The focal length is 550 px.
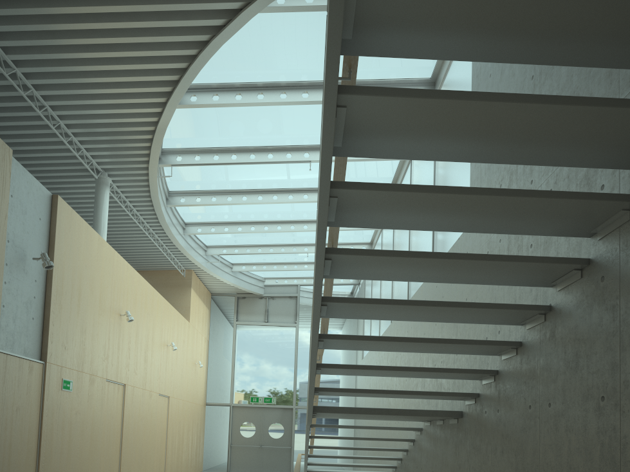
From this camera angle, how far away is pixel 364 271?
3.46 metres

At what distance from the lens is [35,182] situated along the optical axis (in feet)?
22.1

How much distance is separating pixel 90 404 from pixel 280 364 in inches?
384

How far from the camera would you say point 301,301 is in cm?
1769

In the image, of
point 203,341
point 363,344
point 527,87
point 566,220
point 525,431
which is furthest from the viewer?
point 203,341

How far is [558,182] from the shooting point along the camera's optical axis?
3.79m

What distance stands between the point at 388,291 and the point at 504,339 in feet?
22.9

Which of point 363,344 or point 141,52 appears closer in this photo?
point 363,344

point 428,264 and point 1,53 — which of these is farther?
point 1,53

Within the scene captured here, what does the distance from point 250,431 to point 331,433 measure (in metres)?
2.58

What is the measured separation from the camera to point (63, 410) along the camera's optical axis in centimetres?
671

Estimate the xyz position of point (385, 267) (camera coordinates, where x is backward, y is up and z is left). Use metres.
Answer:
(-3.38, -0.19, -0.42)

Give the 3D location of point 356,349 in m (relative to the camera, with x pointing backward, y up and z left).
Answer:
(-4.39, -0.89, -0.34)

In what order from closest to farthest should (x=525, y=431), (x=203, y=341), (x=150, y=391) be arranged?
(x=525, y=431) < (x=150, y=391) < (x=203, y=341)

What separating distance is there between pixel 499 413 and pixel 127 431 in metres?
7.06

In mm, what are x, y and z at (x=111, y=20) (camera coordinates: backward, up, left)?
(-6197, 2018, 1995)

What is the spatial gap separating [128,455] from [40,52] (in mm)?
6155

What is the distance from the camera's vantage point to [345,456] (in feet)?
26.6

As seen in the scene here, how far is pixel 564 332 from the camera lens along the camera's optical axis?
337 cm

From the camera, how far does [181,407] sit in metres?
13.1

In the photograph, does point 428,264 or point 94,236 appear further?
point 94,236

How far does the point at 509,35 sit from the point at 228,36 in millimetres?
4588

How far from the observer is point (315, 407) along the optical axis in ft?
17.2
